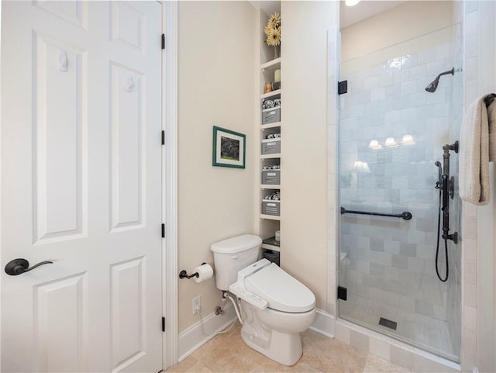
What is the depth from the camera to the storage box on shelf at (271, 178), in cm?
210.5
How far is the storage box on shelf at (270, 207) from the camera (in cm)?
210.5
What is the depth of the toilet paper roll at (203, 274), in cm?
154.2
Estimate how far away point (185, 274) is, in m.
1.515
